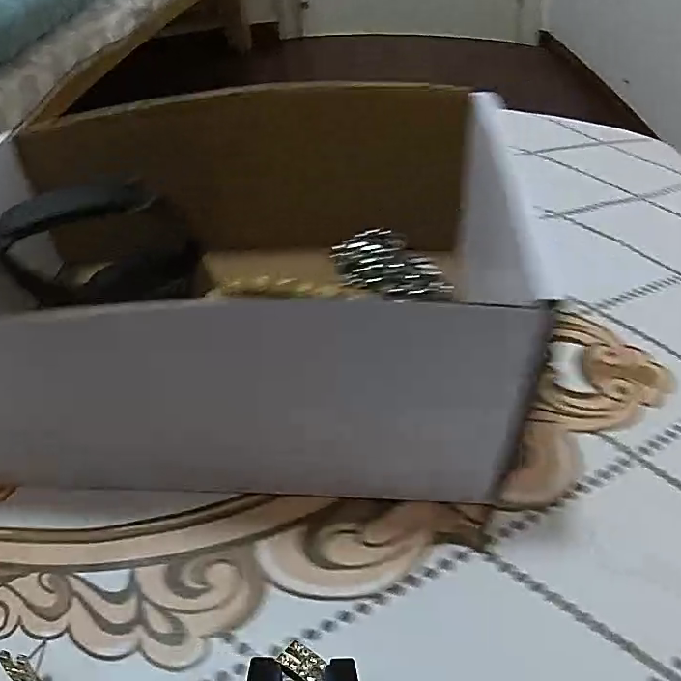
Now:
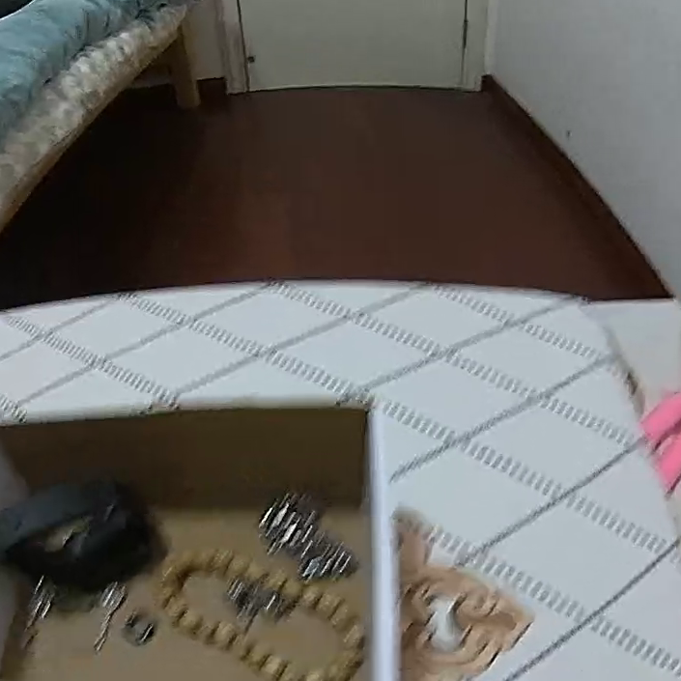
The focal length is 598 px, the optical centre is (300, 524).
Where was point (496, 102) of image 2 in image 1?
[552, 56]
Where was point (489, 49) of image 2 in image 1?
[545, 5]
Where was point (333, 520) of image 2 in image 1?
[421, 258]
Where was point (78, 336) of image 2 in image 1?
hidden
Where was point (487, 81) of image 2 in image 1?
[543, 36]
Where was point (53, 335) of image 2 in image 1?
hidden
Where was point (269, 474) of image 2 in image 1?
[347, 192]
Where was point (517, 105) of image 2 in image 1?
[574, 58]
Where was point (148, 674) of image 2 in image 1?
hidden
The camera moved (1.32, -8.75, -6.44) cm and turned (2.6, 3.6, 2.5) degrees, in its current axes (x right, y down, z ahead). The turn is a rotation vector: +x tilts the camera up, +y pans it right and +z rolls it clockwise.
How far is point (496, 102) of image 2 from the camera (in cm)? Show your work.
Match in image 1: (552, 56)
Lens distortion: too large to triangulate
Estimated depth ≈ 158.8 cm
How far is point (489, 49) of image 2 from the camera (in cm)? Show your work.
Match in image 1: (545, 5)
Lens distortion: too large to triangulate
Estimated depth ≈ 150.4 cm
